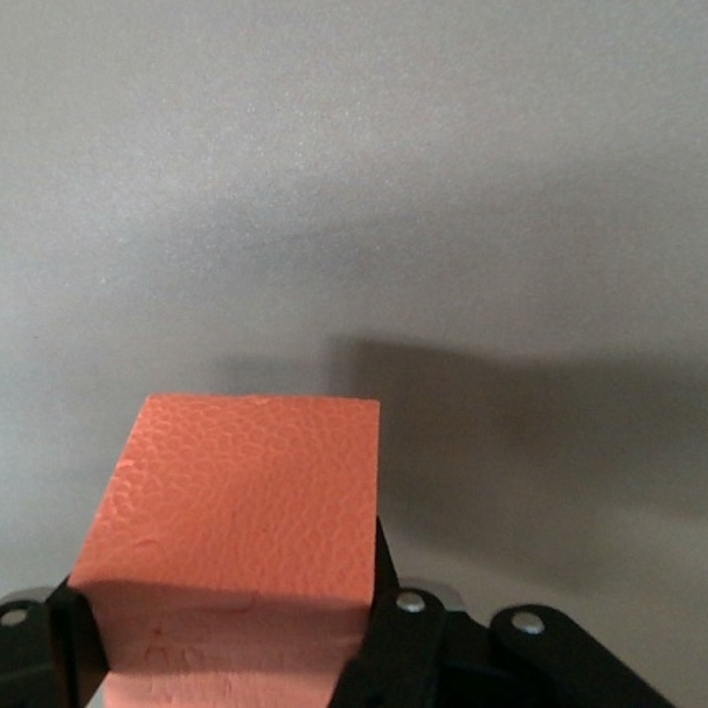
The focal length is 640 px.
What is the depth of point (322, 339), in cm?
19.7
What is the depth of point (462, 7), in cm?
15.4
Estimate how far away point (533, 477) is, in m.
0.178
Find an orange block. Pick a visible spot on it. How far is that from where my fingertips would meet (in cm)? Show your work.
Where the fingertips would meet: pixel (245, 547), depth ≈ 16.4 cm
Orange block: pixel (226, 563), depth ≈ 11.8 cm
Forward = object depth - fingertip depth = 11.8 - 16.4 = -4.6 cm
Right of the fingertips ≈ 0.0 cm
Down from the fingertips ≈ -1.4 cm
Total distance = sqrt(forward^2 + right^2 + down^2) = sqrt((-4.6)^2 + 0.0^2 + (-1.4)^2) = 4.8 cm
